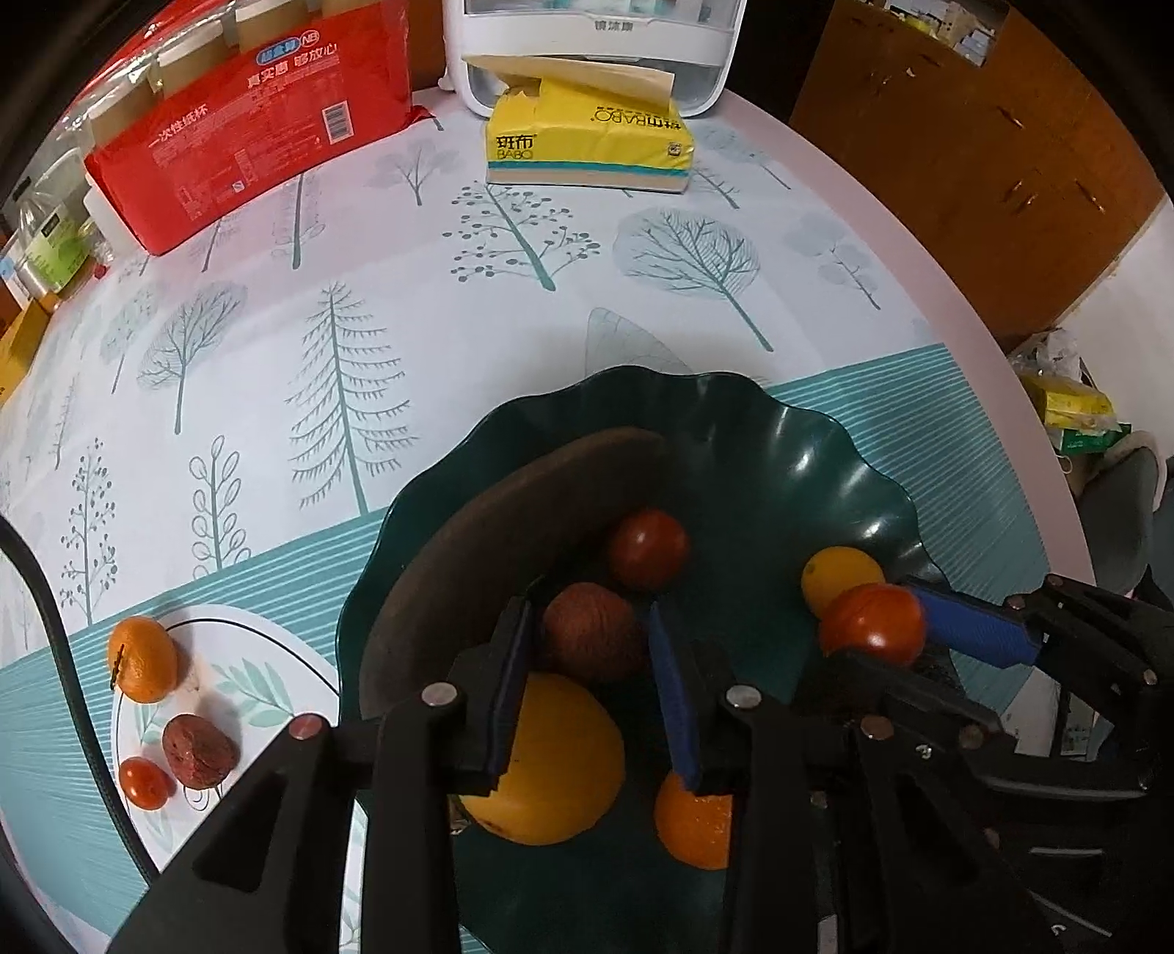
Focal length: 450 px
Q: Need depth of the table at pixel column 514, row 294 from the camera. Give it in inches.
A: It's roughly 8.3 inches from the lens.
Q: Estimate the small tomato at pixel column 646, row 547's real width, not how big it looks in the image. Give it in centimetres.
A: Looks like 2.8 centimetres.
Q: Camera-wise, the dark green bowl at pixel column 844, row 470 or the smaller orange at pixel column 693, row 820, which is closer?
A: The smaller orange is closest.
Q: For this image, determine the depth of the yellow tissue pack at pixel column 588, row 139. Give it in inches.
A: Approximately 8.5 inches.
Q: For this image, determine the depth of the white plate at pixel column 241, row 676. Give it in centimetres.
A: Depth: 13.8 centimetres.
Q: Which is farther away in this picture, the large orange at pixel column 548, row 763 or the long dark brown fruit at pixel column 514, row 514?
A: The more distant is the long dark brown fruit.
